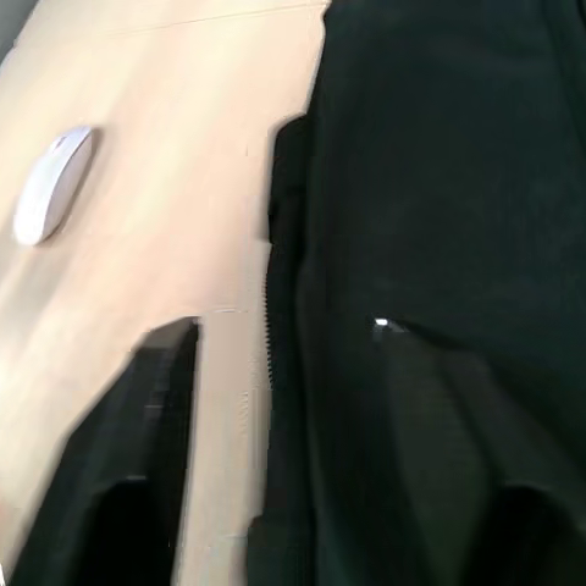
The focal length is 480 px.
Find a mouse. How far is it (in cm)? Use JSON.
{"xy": [54, 186], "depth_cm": 34.8}
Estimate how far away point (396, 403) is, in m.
0.082
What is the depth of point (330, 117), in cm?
18.8
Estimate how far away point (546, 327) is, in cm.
9.9
